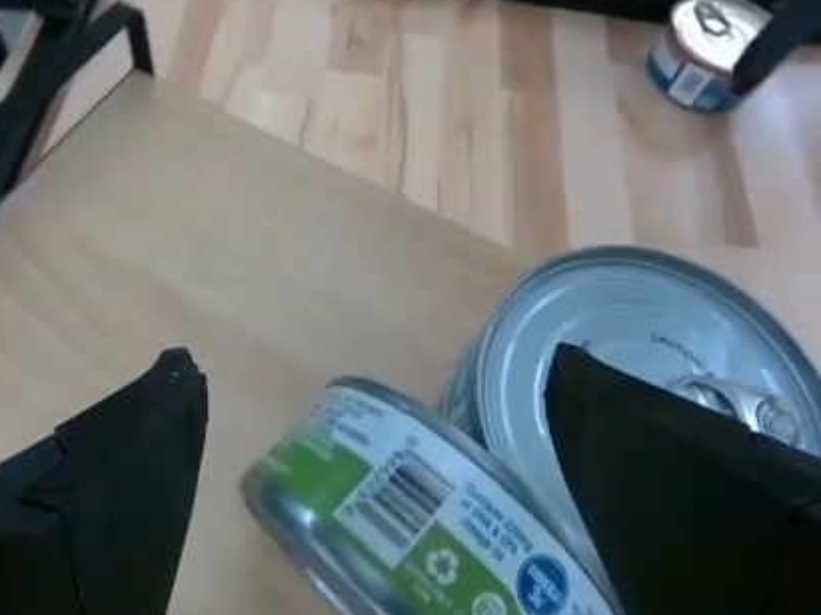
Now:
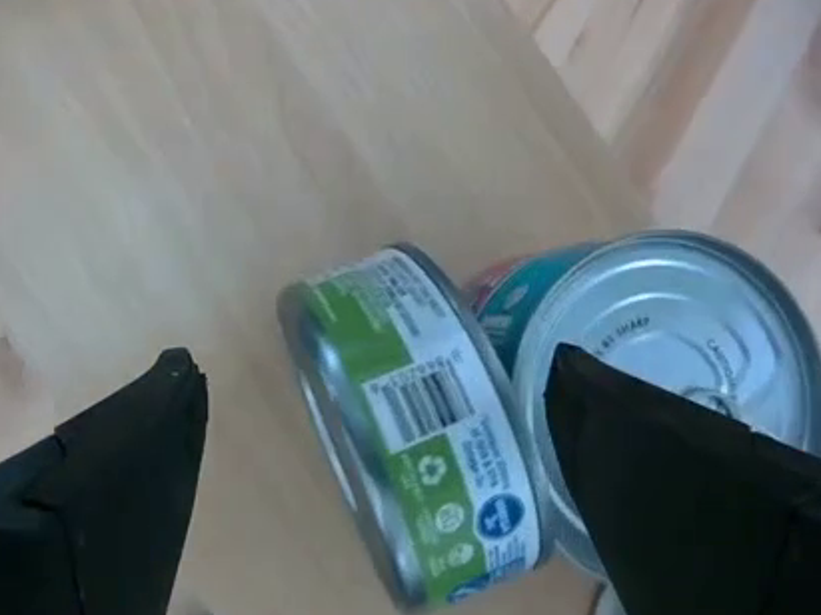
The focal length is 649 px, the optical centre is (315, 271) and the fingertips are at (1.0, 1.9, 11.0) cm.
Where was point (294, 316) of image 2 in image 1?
[258, 494]
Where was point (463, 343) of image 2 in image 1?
[413, 427]
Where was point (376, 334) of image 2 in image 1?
[330, 463]
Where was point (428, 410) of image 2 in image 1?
[409, 506]
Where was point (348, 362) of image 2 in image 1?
[319, 508]
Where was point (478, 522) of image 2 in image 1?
[522, 602]
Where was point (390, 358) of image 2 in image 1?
[352, 478]
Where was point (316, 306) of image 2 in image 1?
[271, 471]
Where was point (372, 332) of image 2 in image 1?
[326, 463]
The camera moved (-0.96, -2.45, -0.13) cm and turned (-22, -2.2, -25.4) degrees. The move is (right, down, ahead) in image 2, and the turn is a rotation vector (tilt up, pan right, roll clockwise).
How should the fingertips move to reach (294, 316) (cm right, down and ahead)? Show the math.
In image 1: (258, 494)
Lens distortion: small
Without the rotation = (258, 494) rotated by (22, 2.2, 25.4) degrees = (252, 206)
Parallax in y = 206 − 316 = -110 px
Pixels from centre = 206 − 271 = -65 px
Depth = (focal length × move down − pixels from centre × move ahead) ÷ parallax = (649 × (-2.45) − (-65) × (-0.13)) ÷ (-110) = (-1590.05 − 8.45) ÷ (-110) = -1598.5 ÷ (-110) = 14.5 cm
Right of the camera = (x − centre x) × depth ÷ focal length = (294 − 315) × 14.5 ÷ 649 = -0.5 cm
Down from the camera = (y − centre y) × depth ÷ focal length = (316 − 271) × 14.5 ÷ 649 = 1.0 cm
Offset = (right, down, depth) − fingertips = (-0.5, 1.0, 14.5) − (1.0, 1.9, 11.0) = (-1.5, -0.9, 3.5) cm
Between the fingers? no
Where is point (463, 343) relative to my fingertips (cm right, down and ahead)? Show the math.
In image 1: (413, 427)
Lens distortion: small
Without the rotation = (413, 427) rotated by (22, 2.2, 25.4) degrees = (414, 214)
Parallax in y = 214 − 343 = -129 px
Pixels from centre = 214 − 271 = -57 px
Depth = (focal length × move down − pixels from centre × move ahead) ÷ parallax = (649 × (-2.45) − (-57) × (-0.13)) ÷ (-129) = (-1590.05 − 7.41) ÷ (-129) = -1597.46 ÷ (-129) = 12.4 cm
Right of the camera = (x − centre x) × depth ÷ focal length = (463 − 315) × 12.4 ÷ 649 = 2.8 cm
Down from the camera = (y − centre y) × depth ÷ focal length = (343 − 271) × 12.4 ÷ 649 = 1.4 cm
Offset = (right, down, depth) − fingertips = (2.8, 1.4, 12.4) − (1.0, 1.9, 11.0) = (1.8, -0.5, 1.4) cm
Between the fingers? no
